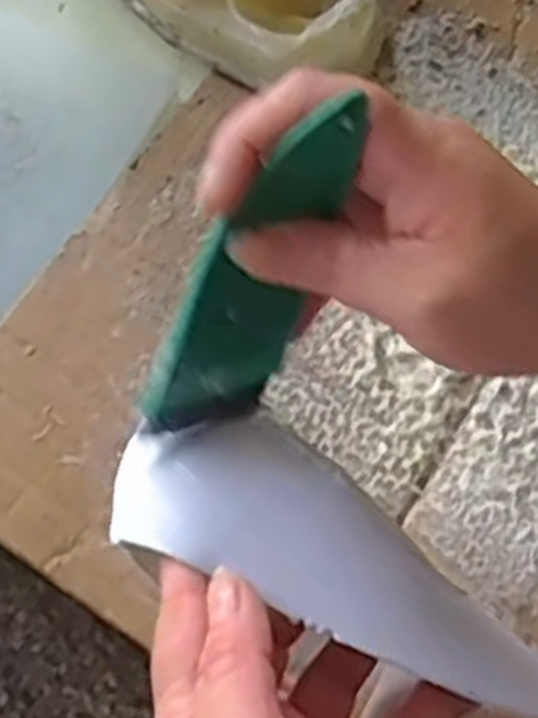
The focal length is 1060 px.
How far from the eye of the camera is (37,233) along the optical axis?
20.42 inches

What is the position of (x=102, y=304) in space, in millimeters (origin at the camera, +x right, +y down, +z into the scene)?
(-77, -27, 502)

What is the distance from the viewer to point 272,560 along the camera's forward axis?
340 mm

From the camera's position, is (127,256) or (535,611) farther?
(127,256)

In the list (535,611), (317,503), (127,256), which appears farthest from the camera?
(127,256)

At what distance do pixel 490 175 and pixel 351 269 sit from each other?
4.8cm

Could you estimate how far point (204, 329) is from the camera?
335mm

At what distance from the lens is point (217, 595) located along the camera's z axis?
0.331 metres

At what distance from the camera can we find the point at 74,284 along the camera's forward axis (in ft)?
1.658

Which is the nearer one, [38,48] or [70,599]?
[70,599]

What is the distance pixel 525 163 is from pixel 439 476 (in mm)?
161

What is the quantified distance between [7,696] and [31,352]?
0.143 meters

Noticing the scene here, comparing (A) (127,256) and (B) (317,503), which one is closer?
(B) (317,503)

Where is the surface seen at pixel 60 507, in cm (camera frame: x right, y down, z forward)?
(-8.9, 6.2, 48.0)

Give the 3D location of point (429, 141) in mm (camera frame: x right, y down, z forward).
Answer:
(45, -60, 286)

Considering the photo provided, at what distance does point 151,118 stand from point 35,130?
59mm

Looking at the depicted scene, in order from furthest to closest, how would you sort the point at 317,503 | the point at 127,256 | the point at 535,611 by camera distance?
1. the point at 127,256
2. the point at 535,611
3. the point at 317,503

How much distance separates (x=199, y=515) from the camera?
0.346m

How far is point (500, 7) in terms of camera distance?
0.538m

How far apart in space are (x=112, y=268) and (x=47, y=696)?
0.184 m

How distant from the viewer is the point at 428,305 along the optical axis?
0.293 meters

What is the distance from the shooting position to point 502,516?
1.543 feet

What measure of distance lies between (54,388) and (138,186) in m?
0.106
